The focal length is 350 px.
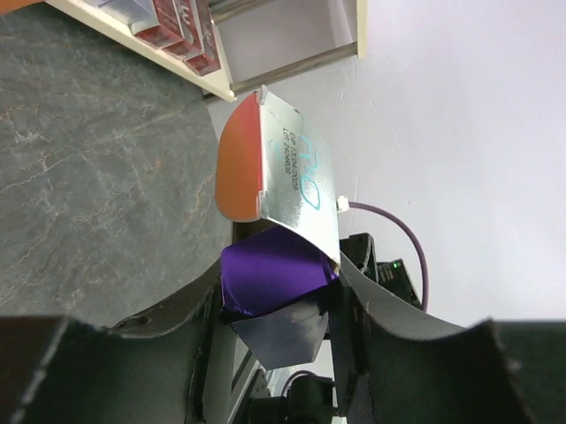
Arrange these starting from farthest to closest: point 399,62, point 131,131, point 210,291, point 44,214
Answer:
point 399,62, point 131,131, point 44,214, point 210,291

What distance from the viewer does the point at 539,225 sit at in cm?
74.0

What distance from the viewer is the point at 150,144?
1.669 feet

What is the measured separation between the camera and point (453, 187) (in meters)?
0.75

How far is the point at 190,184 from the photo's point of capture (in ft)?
1.97

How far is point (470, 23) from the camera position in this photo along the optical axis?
0.68 m

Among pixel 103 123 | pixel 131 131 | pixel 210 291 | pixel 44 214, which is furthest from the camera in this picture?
pixel 131 131

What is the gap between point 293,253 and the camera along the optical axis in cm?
11.2

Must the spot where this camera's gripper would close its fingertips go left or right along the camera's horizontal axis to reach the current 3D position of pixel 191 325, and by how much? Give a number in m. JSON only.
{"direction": "left", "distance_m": 0.019}

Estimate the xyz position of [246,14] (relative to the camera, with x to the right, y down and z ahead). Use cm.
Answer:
(-9.0, -43.0, 74.3)

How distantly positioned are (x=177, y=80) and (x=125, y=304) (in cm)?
43.8

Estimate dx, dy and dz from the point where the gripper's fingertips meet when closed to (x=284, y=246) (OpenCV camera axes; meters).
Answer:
(0.000, -0.008, -0.036)

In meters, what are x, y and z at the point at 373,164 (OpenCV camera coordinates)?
(0.188, -0.107, 0.762)

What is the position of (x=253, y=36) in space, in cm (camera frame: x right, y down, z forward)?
(-7.5, -38.5, 75.0)

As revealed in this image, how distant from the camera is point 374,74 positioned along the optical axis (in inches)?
28.51

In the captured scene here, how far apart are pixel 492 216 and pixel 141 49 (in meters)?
0.74

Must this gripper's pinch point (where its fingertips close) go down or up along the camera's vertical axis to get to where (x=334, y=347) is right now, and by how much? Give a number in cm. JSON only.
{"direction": "down", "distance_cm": 2.4}

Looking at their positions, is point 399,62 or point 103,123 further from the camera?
point 399,62

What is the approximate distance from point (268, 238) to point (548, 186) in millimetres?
826

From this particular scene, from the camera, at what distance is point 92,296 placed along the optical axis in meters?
0.34

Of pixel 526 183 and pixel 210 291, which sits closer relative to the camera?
pixel 210 291

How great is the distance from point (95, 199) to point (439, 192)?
2.168ft

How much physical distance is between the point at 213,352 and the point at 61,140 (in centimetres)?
35.9

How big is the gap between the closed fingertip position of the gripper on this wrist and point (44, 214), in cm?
27.6

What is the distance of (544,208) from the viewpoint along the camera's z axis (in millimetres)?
731

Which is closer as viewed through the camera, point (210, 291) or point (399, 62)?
point (210, 291)

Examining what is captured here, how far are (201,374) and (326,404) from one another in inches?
20.75
